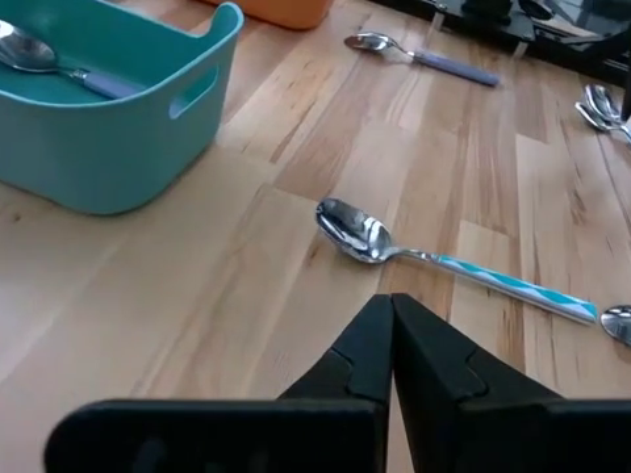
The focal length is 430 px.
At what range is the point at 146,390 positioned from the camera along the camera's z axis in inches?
7.25

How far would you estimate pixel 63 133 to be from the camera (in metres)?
0.19

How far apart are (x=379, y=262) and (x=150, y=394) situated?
5.26 inches

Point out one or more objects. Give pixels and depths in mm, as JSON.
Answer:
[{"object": "teal bin", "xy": [78, 120], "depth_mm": 181}]

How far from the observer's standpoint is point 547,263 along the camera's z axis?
272 millimetres

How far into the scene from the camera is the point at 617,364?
0.23 m

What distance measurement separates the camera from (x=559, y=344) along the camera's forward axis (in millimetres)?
230

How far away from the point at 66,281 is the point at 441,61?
1.295 feet

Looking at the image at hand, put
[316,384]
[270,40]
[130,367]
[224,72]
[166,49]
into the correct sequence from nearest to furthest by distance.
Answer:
[316,384]
[130,367]
[224,72]
[166,49]
[270,40]

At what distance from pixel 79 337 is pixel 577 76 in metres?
0.57

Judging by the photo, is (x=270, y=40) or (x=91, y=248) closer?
(x=91, y=248)

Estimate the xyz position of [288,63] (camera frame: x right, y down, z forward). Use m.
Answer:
(-0.023, -0.156, 0.389)

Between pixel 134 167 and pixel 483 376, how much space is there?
0.20 m

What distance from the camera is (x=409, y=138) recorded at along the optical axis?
0.34m

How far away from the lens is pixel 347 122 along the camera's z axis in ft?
1.12

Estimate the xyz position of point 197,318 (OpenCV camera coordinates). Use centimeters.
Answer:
(-5.6, 3.9, 21.0)

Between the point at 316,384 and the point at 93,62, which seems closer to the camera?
the point at 316,384

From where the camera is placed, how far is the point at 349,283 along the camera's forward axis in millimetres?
237
